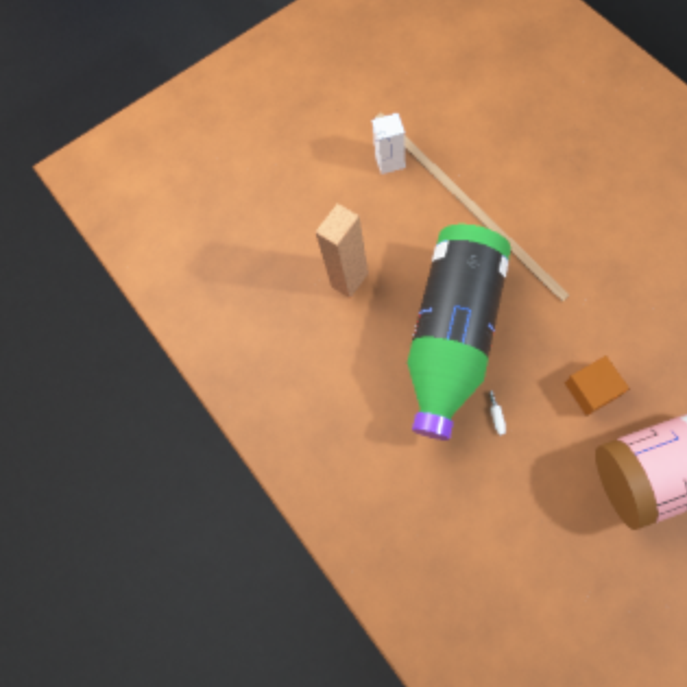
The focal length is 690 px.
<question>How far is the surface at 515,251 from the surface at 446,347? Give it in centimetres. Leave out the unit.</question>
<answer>14</answer>
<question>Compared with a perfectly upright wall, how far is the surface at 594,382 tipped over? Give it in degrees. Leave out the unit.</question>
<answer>89</answer>
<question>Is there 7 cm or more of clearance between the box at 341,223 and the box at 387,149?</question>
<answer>Yes</answer>
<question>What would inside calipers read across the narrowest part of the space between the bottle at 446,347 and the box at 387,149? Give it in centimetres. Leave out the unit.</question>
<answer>9</answer>
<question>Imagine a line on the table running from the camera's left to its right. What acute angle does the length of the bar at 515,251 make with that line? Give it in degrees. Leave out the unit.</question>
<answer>51</answer>
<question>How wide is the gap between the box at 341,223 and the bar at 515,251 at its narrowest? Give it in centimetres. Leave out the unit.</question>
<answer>11</answer>
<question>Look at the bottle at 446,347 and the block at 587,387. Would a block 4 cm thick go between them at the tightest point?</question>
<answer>Yes</answer>
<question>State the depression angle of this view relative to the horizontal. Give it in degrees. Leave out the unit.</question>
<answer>72</answer>
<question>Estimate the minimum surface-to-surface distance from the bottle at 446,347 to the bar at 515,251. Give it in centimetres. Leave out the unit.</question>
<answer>2</answer>
